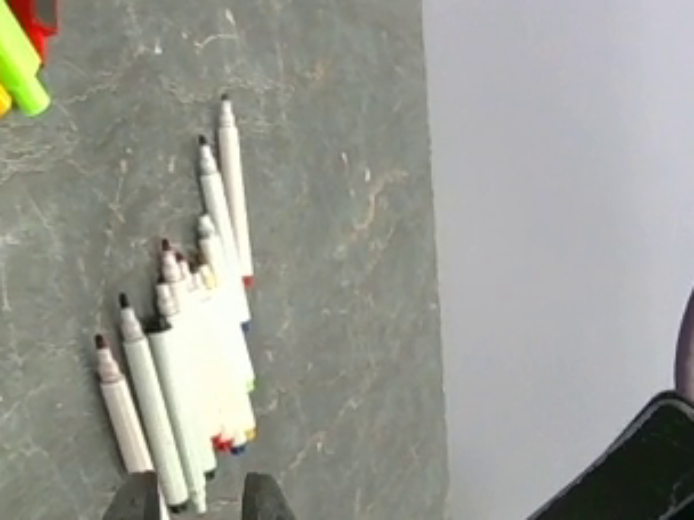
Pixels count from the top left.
Input: Which one is farther, camera-wise: point (418, 3) or point (122, 452)?
Output: Point (418, 3)
Input: Looking at this photo, what's the depth of point (256, 377)? Report lengths in cm. No need to be exact.
Output: 42 centimetres
Input: what is distance between point (334, 65) and point (204, 407)
Report lengths in cm. No need to be exact.
Output: 29 centimetres
Input: Determine the distance from point (256, 377) to point (418, 3). Report lengths in cm. No need to be exact.
Output: 48 centimetres
Input: Give me the range from the camera to point (334, 65). Report lengths in cm. No need to be exact.
Output: 57 centimetres
Input: Does point (113, 379) or point (204, 407) sit farther from the camera?
Output: Point (204, 407)
Input: What depth does the camera see point (521, 192) at? Report lengths in cm. No need to be exact.
Output: 81 centimetres
Input: Estimate the distance that separates point (521, 192) and point (122, 452). Report lengths in cm. No need to be exact.
Output: 57 centimetres
